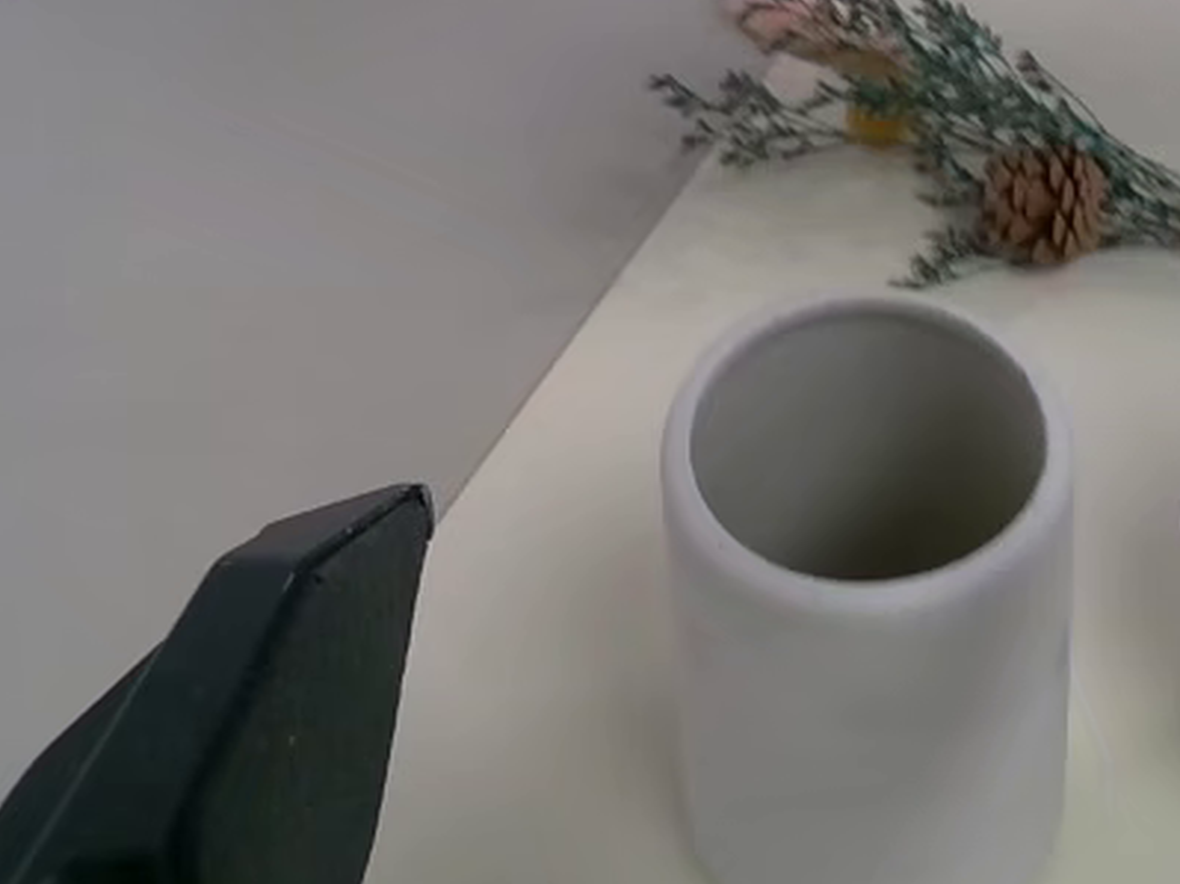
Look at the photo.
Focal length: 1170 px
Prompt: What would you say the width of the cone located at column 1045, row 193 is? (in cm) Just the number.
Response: 3.5

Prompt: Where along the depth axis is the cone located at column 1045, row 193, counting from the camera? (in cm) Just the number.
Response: 33.8

